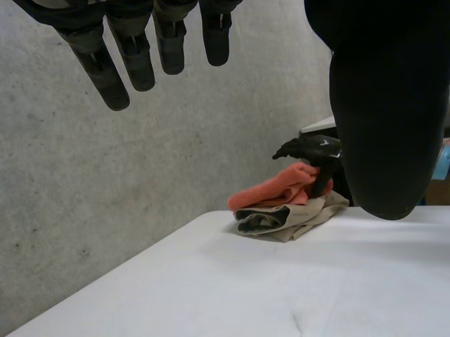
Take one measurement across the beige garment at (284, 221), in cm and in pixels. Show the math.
Real size ≈ 23.9 cm
Endpoints: (238, 230), (337, 211)
Size in the image = √((337 - 238)² + (230 - 211)²) = 101 px
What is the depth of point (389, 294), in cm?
36.8
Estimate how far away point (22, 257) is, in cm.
55.4
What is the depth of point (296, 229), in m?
0.598
